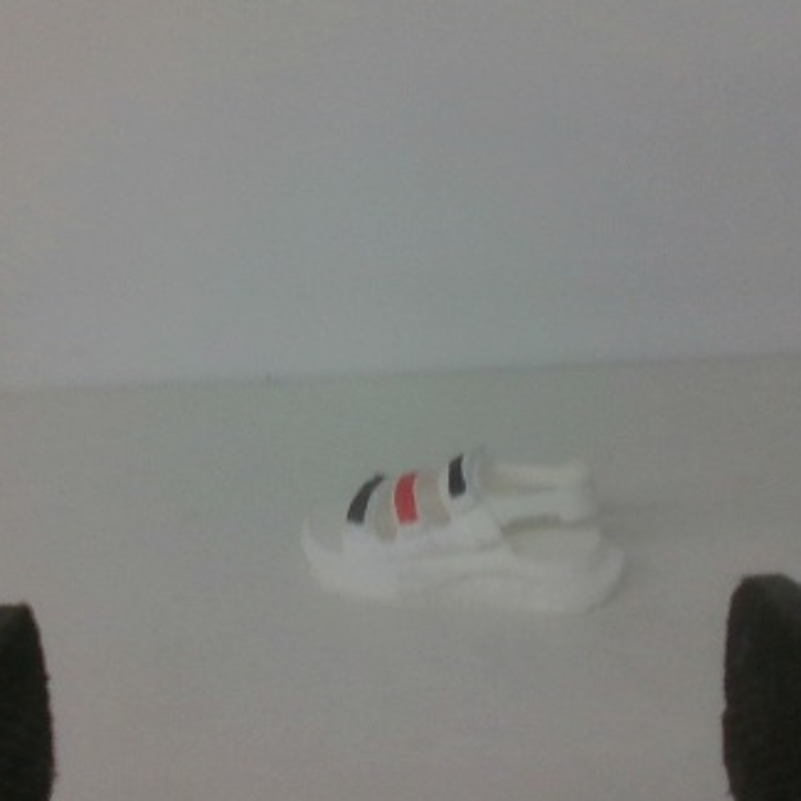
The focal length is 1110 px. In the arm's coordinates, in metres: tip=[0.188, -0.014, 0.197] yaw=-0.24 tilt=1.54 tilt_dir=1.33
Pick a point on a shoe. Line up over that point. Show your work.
Shoe: pixel (459, 536)
Going straight down, the gripper lands: below the image
Error right in the image: about 0.034 m
Error up in the image: about 0.286 m
Image right, in the arm's axes = (cos(yaw), sin(yaw)) = (cos(-0.24), sin(-0.24)) = (0.971, -0.238)
Image up, in the arm's axes = (-sin(yaw), cos(yaw)) = (0.238, 0.971)
Move = error right * image right + error up * image up = 0.034 * (0.971, -0.238) + 0.286 * (0.238, 0.971) = (0.101, 0.270) m
Target = tip + move = (0.188, -0.014) + (0.101, 0.270) = (0.289, 0.256) m
Length of the move = sqrt(0.101^2 + 0.270^2) = 0.288 m
Lined up before the move (within 0.02 m)? 0.288 >= 0.02, so no
